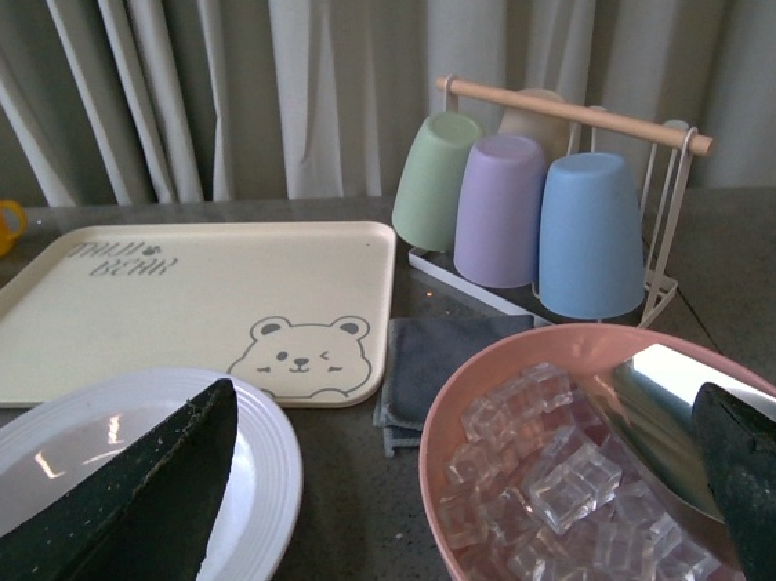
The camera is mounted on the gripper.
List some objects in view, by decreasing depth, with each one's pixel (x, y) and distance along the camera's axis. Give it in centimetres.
beige cup: [551, 133]; 48.3 cm
green cup: [425, 204]; 46.4 cm
gray cloth: [421, 353]; 42.8 cm
purple cup: [496, 246]; 41.6 cm
blue cup: [591, 265]; 37.5 cm
clear ice cube: [555, 388]; 31.5 cm
clear ice cube: [519, 396]; 31.2 cm
clear ice cube: [489, 421]; 30.1 cm
clear ice cube: [475, 461]; 28.3 cm
clear ice cube: [635, 504]; 26.5 cm
clear ice cube: [510, 520]; 26.2 cm
clear ice cube: [461, 522]; 25.9 cm

